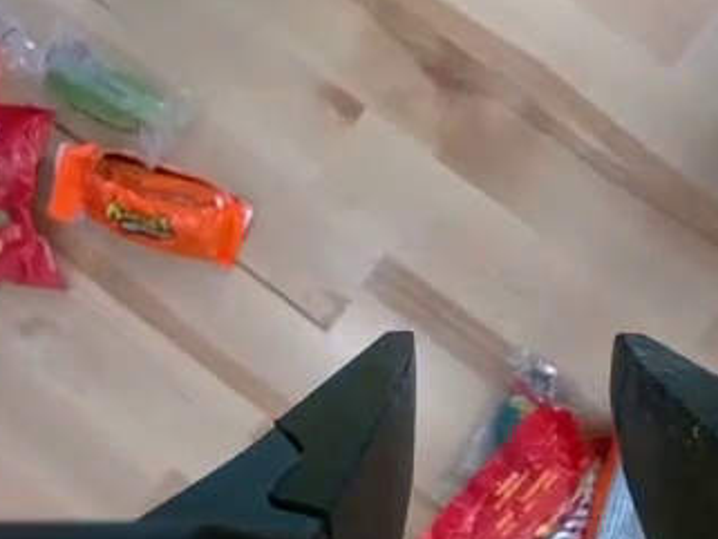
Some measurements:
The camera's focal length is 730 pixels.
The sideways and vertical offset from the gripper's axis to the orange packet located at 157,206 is 0.135 m left and 0.031 m down.
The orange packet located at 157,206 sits 0.232 m from the gripper's fingertips.
